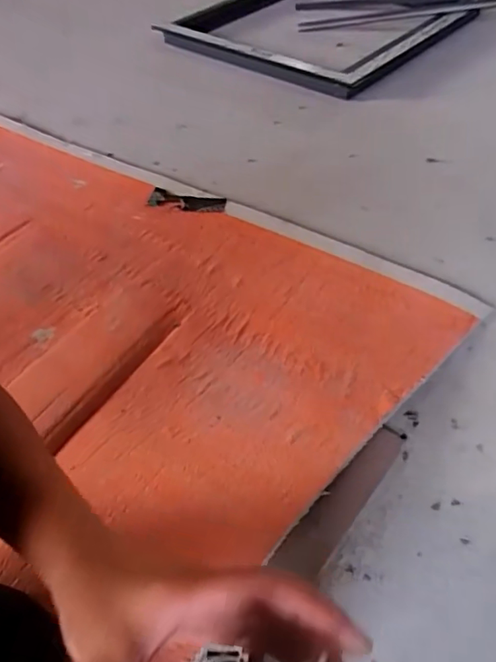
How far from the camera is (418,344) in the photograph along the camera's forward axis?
728mm

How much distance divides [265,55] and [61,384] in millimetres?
1138

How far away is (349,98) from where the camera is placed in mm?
1304

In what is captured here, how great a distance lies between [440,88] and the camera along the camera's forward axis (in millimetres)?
1263

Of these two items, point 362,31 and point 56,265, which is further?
point 362,31

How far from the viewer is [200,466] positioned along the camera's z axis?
60.1 centimetres

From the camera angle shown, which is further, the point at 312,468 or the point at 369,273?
the point at 369,273

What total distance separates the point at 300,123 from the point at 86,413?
89.0cm

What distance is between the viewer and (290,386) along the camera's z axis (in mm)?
694

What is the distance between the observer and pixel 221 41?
1.46 metres

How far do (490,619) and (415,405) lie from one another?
24.7 centimetres

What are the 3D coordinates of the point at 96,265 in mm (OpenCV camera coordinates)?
(-253, -109, 865)

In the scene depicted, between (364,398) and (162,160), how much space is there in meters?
0.74

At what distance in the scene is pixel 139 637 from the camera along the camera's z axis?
0.23 m

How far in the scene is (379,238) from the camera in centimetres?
95.5

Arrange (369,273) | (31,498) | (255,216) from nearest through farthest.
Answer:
(31,498)
(369,273)
(255,216)

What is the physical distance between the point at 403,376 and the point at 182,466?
0.31 metres

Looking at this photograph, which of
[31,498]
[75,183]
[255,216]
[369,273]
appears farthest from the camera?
[75,183]

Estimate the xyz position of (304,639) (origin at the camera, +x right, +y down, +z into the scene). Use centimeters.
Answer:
(2.4, 13.0, 21.8)

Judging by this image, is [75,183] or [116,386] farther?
[75,183]

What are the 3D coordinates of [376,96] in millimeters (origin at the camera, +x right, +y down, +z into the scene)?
(320, -583, 1300)

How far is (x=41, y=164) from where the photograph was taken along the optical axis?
1.12 meters

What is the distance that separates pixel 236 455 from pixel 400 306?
0.35 metres
